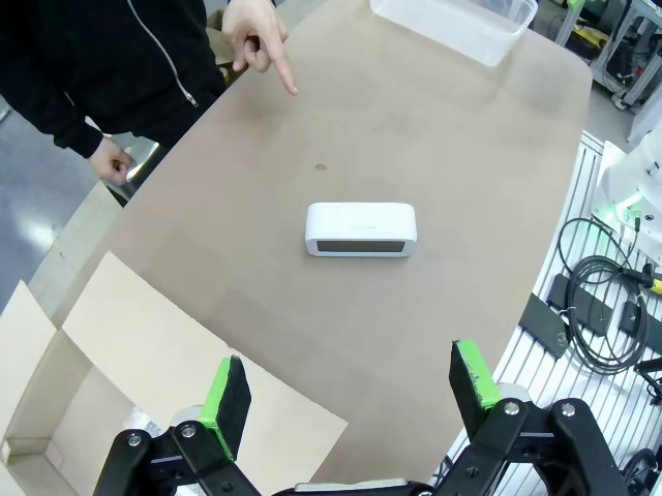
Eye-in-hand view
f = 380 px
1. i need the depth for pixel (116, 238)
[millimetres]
About 530 mm.
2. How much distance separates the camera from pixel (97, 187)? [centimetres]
About 161.0 cm.
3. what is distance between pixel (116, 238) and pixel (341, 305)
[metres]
About 0.371 m.
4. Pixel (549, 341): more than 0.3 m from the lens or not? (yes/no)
Yes.
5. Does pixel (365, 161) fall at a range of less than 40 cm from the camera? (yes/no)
No.
